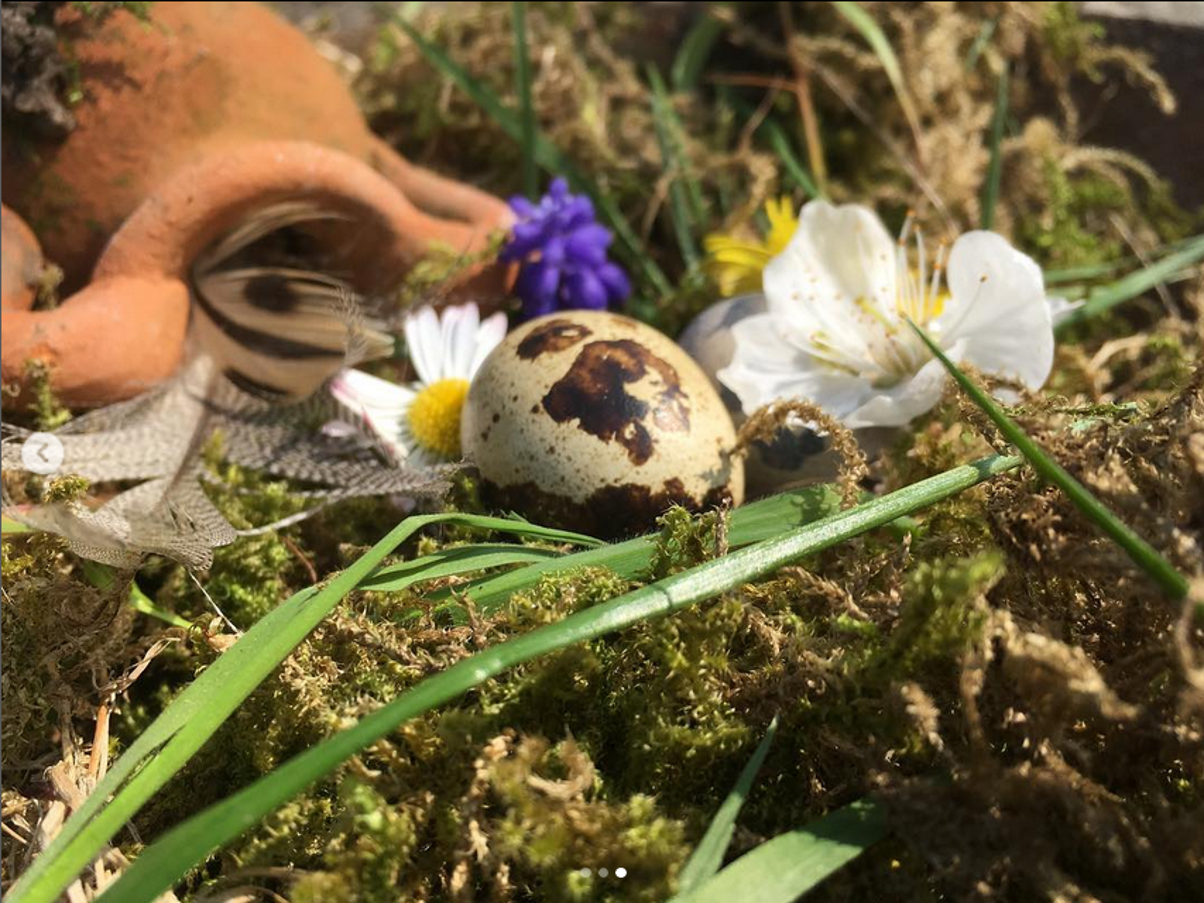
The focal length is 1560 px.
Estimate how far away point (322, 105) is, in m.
0.201
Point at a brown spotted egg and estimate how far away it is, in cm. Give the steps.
Pixel: (599, 426)
Opposite edges: (469, 395), (740, 460)
Size in pixels = sqrt((740 - 469)**2 + (460 - 395)**2) = 279 px
Real size ~ 2.9 cm
Distance from the camera = focal length * real size / size in pixels = 1560 * 2.9 / 279 = 16.2 cm
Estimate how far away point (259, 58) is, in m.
0.195
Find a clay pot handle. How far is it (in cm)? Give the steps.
Pixel: (314, 181)
Opposite edges: (119, 229), (506, 206)
Size in pixels = sqrt((506 - 119)**2 + (229 - 206)**2) = 388 px
Real size ~ 4.7 cm
Distance from the camera = focal length * real size / size in pixels = 1560 * 4.7 / 388 = 18.9 cm
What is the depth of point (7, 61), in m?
0.182
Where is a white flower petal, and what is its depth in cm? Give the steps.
Pixel: (836, 277)
Opposite edges: (829, 203), (849, 364)
Size in pixels = sqrt((849 - 829)**2 + (364 - 203)**2) = 162 px
Real size ~ 1.9 cm
Distance from the camera = focal length * real size / size in pixels = 1560 * 1.9 / 162 = 18.3 cm
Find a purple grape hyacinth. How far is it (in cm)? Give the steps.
Pixel: (562, 254)
Opposite edges: (525, 198), (590, 309)
Size in pixels = sqrt((590 - 525)**2 + (309 - 198)**2) = 129 px
Real size ~ 1.6 cm
Distance from the camera = focal length * real size / size in pixels = 1560 * 1.6 / 129 = 19.3 cm
